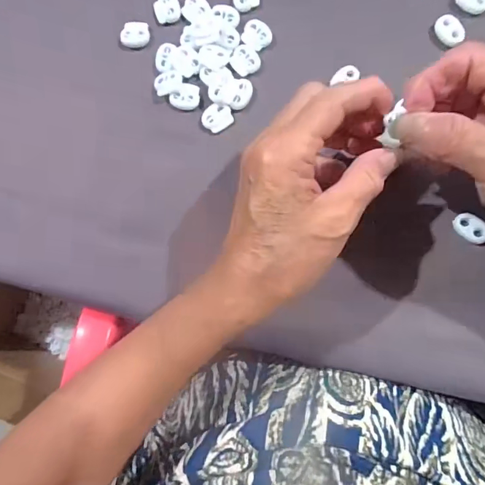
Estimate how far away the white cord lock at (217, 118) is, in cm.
29.2
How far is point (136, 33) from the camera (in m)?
0.30
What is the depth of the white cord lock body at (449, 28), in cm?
27.6
